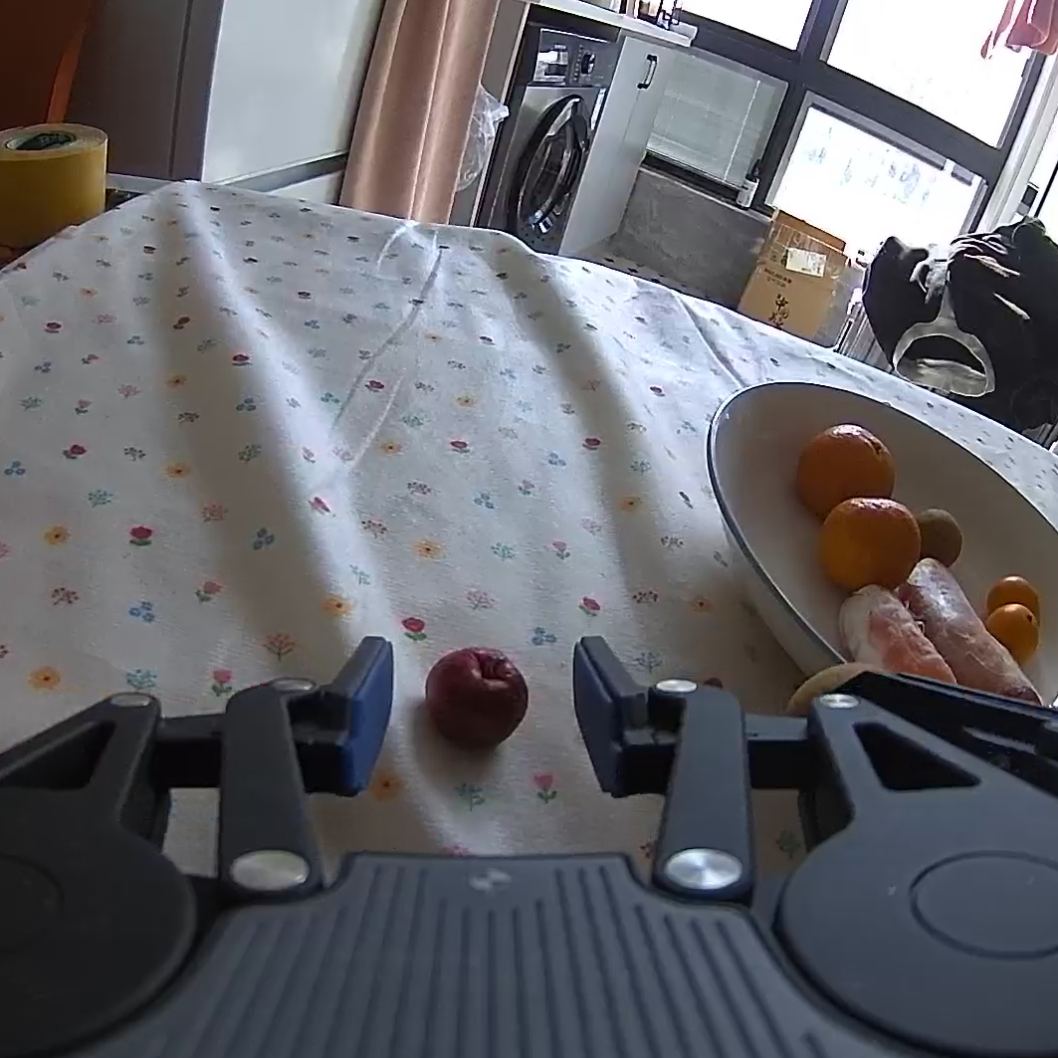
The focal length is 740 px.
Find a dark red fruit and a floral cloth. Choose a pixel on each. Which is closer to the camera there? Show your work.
Dark red fruit: pixel (475, 692), depth: about 16.6 cm
Floral cloth: pixel (226, 436), depth: about 22.8 cm
Depths: 16.6 < 22.8
Answer: dark red fruit
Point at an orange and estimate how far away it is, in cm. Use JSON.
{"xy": [868, 534], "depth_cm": 23.1}
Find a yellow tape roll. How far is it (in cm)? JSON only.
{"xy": [44, 175], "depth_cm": 30.4}
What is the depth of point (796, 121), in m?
2.282
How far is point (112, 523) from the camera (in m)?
0.194
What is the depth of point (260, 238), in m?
0.372
